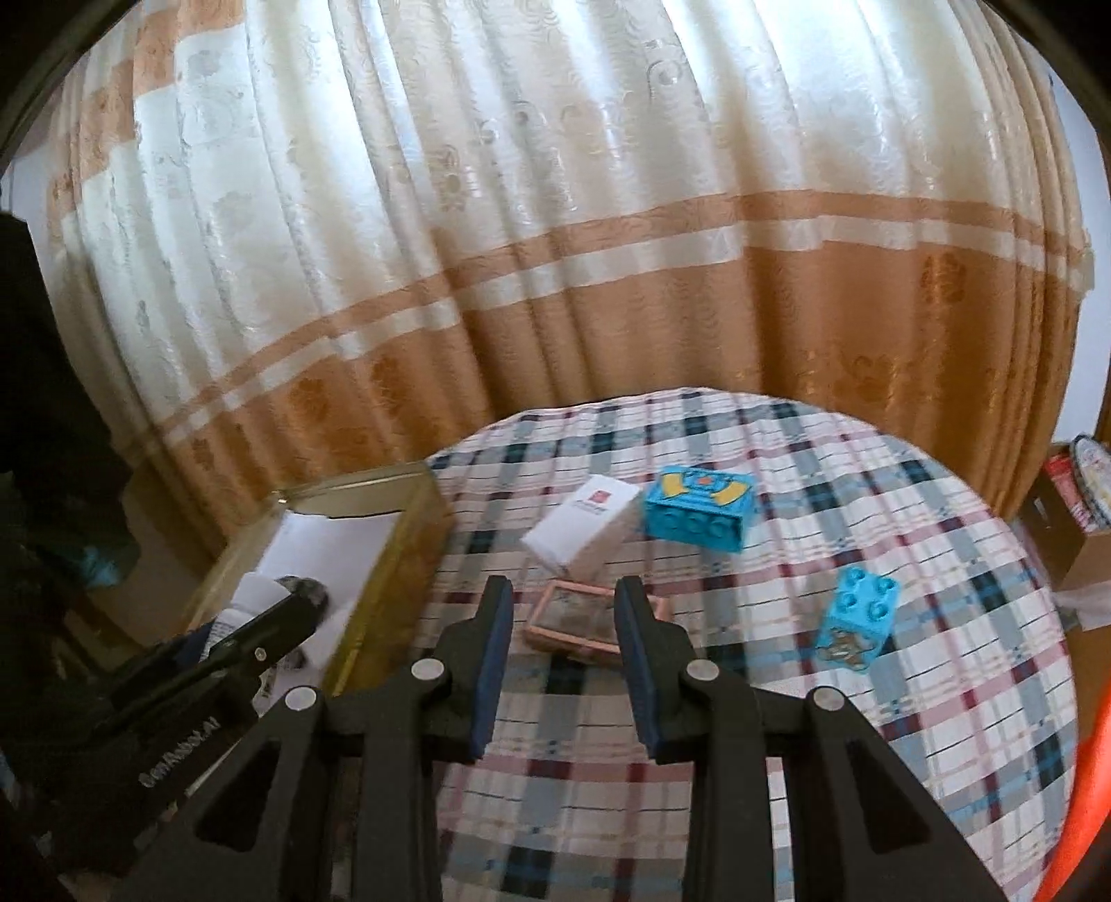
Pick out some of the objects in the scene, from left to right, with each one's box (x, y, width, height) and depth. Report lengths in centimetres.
- brown cardboard box: [185, 463, 267, 232]; 21.2 cm
- white small box: [521, 475, 121, 106]; 25.4 cm
- pink rectangular frame: [525, 579, 147, 83]; 21.4 cm
- blue toy block: [645, 467, 111, 85]; 23.5 cm
- blue toy block: [817, 566, 83, 106]; 14.3 cm

